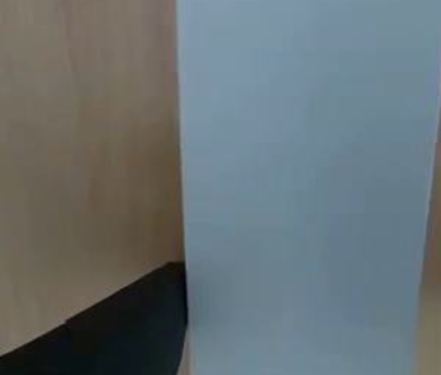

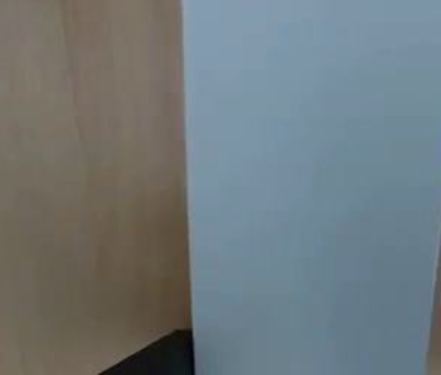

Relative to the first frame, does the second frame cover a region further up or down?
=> up
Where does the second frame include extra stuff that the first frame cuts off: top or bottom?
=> top
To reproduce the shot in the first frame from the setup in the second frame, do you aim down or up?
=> down
